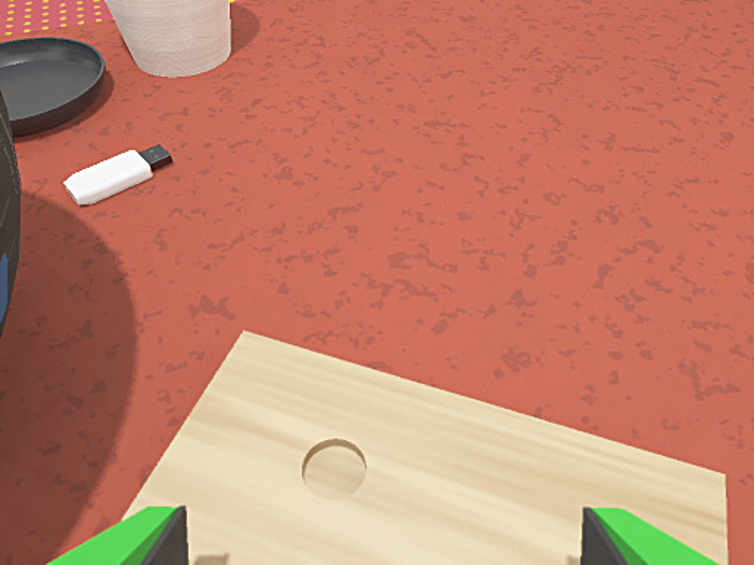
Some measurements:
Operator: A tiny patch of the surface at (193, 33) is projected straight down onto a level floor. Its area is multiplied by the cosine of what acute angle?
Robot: 81 deg
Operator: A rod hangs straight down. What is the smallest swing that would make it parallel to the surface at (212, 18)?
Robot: 9 deg
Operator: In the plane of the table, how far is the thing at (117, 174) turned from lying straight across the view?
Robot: 41 deg
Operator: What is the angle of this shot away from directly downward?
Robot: 43 deg
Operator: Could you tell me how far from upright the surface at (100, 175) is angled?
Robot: 88 deg
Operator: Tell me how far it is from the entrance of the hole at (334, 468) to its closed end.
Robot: 0.005 m
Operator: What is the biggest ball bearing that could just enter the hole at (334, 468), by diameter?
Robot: 0.018 m
